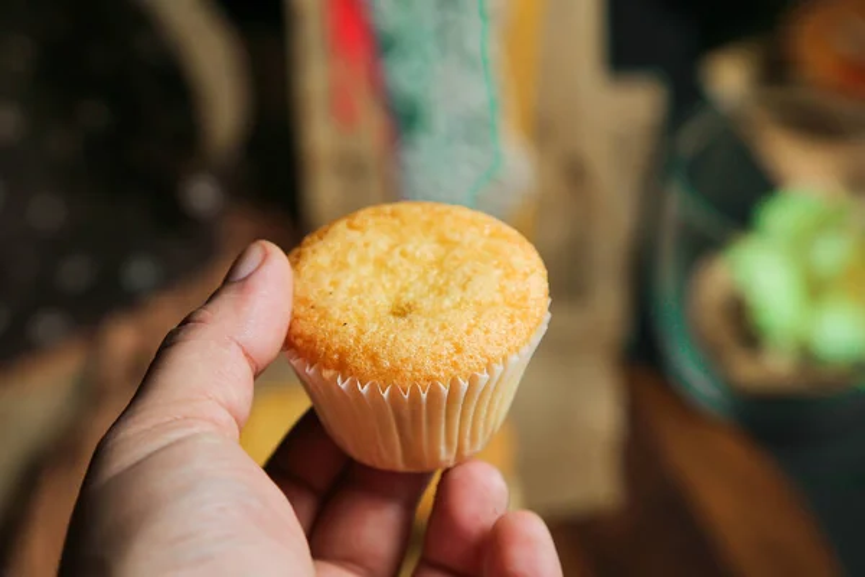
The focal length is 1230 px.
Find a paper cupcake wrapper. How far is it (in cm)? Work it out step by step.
Location: (414, 411)
Endpoints: (322, 420), (512, 400)
Apparent span = √((512 − 322)² + (420 − 400)²) = 191 px
True span ≈ 4.5 cm
Depth = focal length × true span ÷ apparent span = 1230 × 4.5 ÷ 191 = 29.0 cm
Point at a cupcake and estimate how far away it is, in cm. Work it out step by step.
Location: (414, 329)
Endpoints: (374, 465), (451, 208)
Apparent span = √((451 − 374)² + (465 − 208)²) = 268 px
True span ≈ 6.2 cm
Depth = focal length × true span ÷ apparent span = 1230 × 6.2 ÷ 268 = 28.5 cm
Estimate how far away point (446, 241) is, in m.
0.292
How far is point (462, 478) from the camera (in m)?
0.313
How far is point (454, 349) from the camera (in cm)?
27.4
